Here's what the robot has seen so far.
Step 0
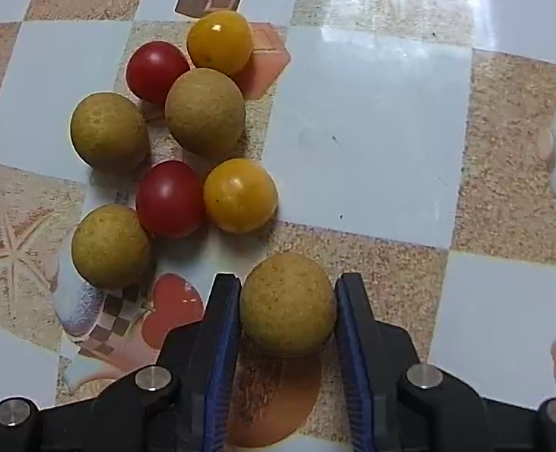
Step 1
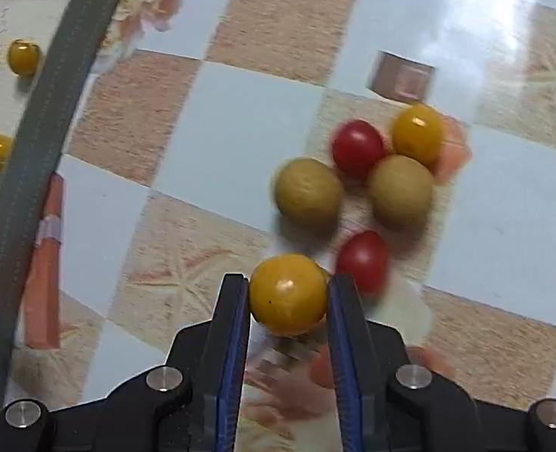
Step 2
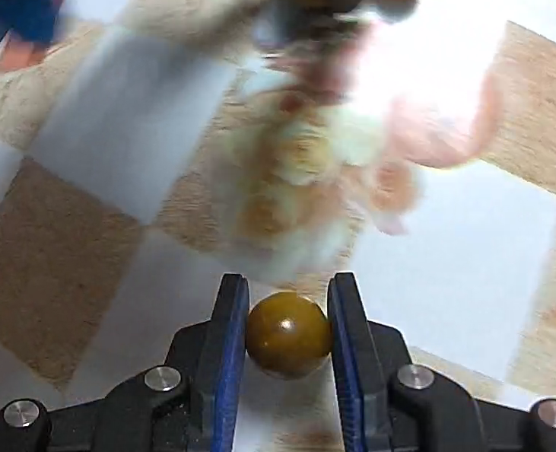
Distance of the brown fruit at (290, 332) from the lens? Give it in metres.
0.112 metres.
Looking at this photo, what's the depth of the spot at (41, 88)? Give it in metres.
0.171 metres.
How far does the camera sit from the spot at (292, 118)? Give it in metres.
0.157 metres.
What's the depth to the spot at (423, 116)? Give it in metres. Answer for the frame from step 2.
0.153 metres.
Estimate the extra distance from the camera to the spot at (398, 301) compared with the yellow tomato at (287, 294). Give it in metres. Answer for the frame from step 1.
0.055 metres.
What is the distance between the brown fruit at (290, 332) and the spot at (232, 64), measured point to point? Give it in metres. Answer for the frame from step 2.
0.102 metres.
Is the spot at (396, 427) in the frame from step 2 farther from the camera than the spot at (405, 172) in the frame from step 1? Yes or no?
No.
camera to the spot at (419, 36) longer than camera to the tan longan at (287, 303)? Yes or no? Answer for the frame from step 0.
Yes.
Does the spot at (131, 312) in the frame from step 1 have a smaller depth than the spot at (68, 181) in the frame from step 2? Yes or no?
No.
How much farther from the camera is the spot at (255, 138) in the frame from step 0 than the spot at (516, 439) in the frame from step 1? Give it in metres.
0.079 metres.
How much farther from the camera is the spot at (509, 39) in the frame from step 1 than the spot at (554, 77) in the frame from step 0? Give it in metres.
0.040 metres.
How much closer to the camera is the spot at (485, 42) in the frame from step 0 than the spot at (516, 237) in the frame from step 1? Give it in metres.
0.025 metres.
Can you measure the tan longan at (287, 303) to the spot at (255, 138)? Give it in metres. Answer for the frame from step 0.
0.061 metres.
